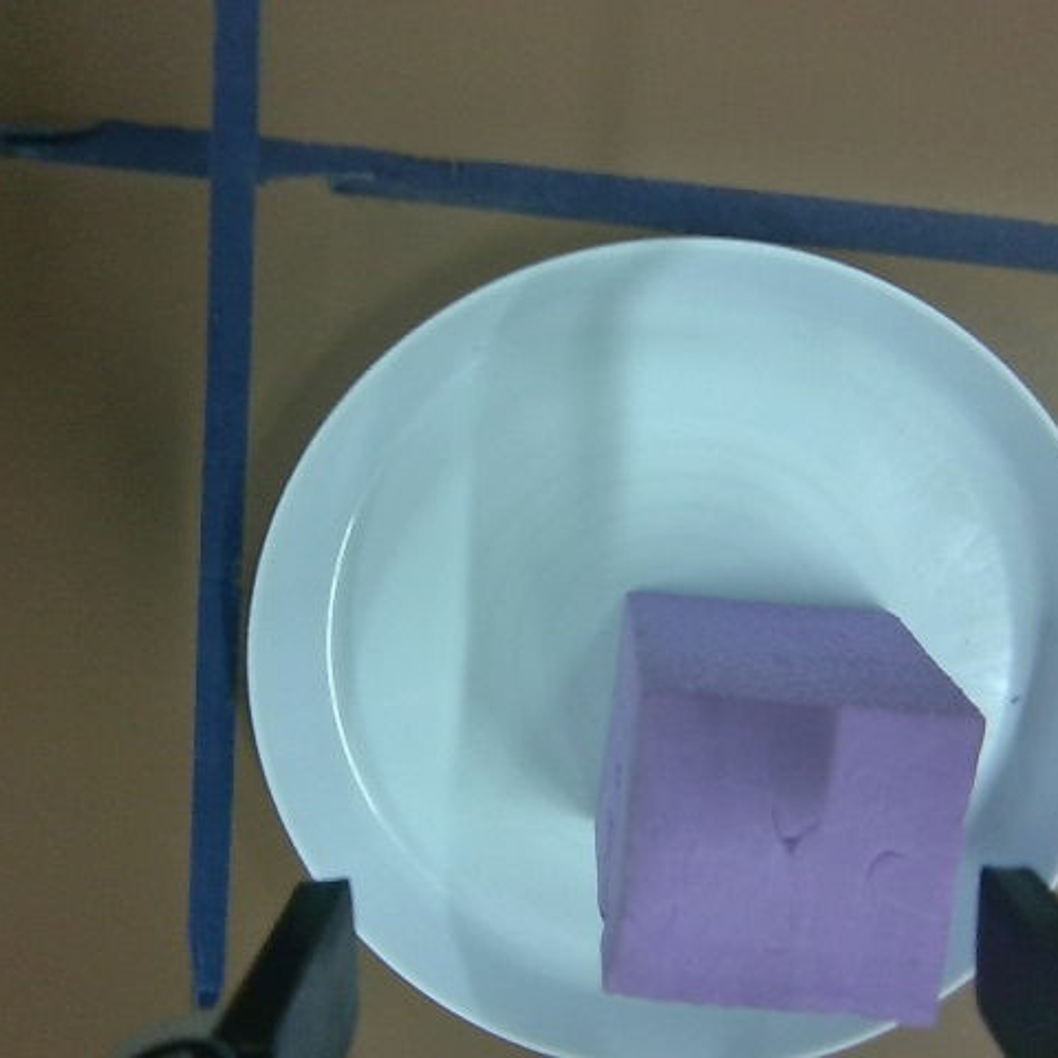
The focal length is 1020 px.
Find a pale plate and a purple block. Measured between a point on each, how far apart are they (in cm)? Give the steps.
Pale plate: pixel (446, 664), depth ≈ 23.4 cm
Purple block: pixel (785, 829), depth ≈ 17.3 cm
Difference in the image plane ≈ 6.9 cm
Depth difference = 23.4 - 17.3 = 6.1 cm
Total distance = sqrt(difference in the image plane^2 + depth difference^2) = sqrt(6.9^2 + 6.1^2) = 9.2 cm
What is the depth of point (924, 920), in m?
0.175
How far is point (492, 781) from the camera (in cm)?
23.9
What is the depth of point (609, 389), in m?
0.220
